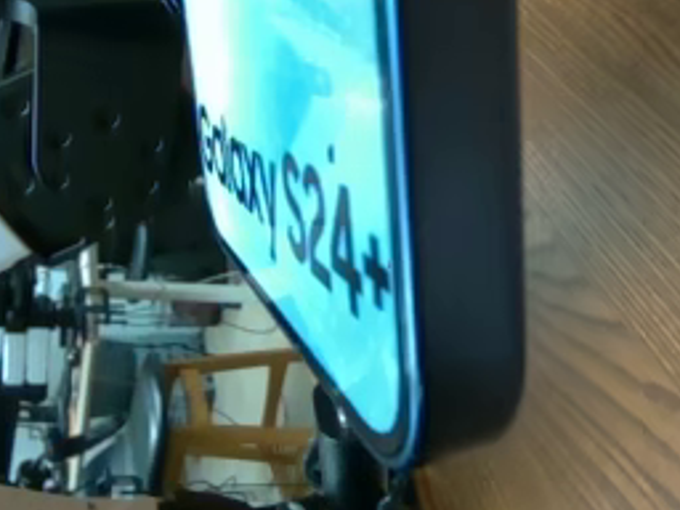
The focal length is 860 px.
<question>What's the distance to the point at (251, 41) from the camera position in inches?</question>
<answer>2.9 inches</answer>
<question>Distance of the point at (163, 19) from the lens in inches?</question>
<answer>8.3 inches</answer>
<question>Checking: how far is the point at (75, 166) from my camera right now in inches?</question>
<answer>9.0 inches</answer>
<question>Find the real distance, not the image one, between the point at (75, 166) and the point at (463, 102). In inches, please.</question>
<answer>7.8 inches</answer>
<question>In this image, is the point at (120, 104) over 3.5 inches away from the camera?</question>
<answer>yes</answer>
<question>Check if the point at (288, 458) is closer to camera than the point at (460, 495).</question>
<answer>no</answer>
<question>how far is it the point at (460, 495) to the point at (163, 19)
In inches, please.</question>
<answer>13.8 inches</answer>
